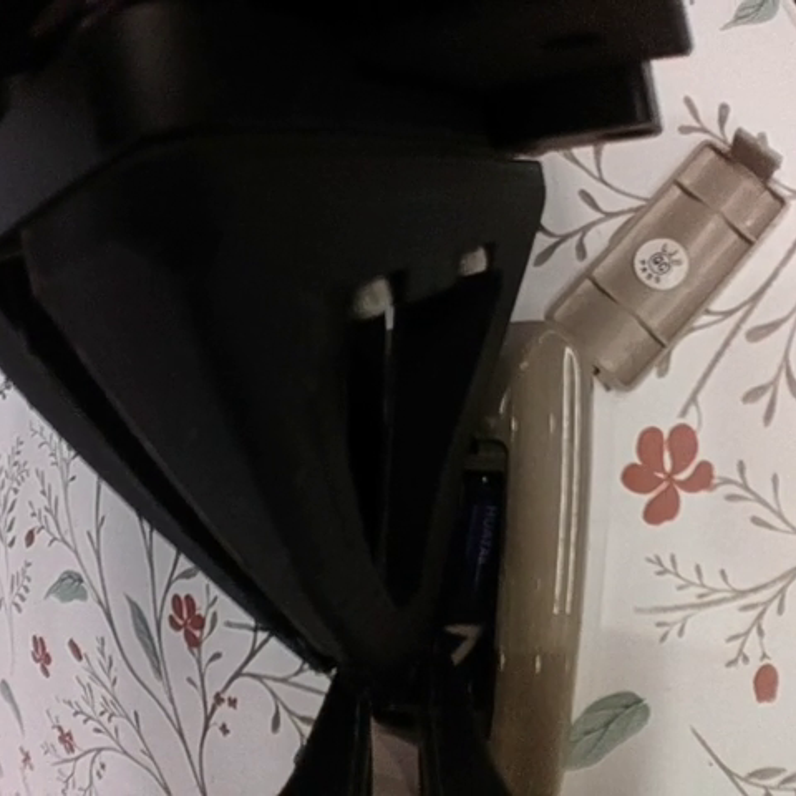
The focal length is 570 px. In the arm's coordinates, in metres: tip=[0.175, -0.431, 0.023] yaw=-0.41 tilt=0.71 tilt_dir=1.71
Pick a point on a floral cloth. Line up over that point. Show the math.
Floral cloth: pixel (53, 654)
Spot straight below the gripper: (441, 643)
Offset right in the image ≈ -0.156 m
Offset up in the image ≈ -0.036 m
Image right, in the arm's axes = (cos(yaw), sin(yaw)) = (cos(-0.41), sin(-0.41)) = (0.917, -0.399)
Image up, in the arm's axes = (-sin(yaw), cos(yaw)) = (0.399, 0.917)
Move = offset right × image right + offset up × image up = -0.156 × (0.917, -0.399) + (-0.036) × (0.399, 0.917) = (-0.157, 0.029) m
Target = tip + move = (0.175, -0.431) + (-0.157, 0.029) = (0.018, -0.402) m
Distance to move = √((-0.157)² + 0.029²) = 0.160 m
Lined up to begin with (within 0.02 m)? 0.160 ≥ 0.02, so no
